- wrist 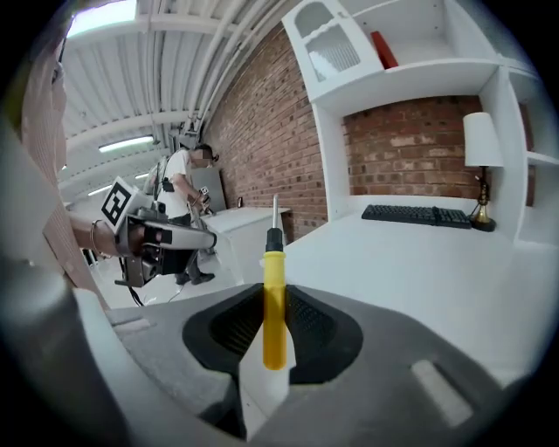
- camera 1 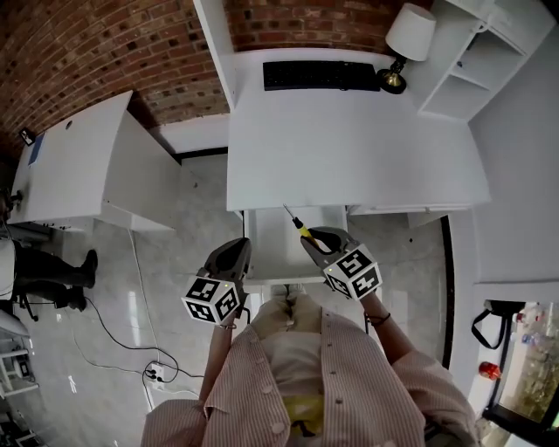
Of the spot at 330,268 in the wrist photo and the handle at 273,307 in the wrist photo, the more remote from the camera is the spot at 330,268 in the wrist photo.
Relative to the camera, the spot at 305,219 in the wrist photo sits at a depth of 105 cm.
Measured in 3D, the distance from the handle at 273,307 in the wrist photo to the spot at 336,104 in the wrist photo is 71 cm.
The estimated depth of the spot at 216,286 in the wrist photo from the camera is 133 cm.
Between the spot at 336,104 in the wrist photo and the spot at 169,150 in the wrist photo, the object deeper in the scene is the spot at 169,150 in the wrist photo.
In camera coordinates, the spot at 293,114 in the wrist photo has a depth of 81 cm.
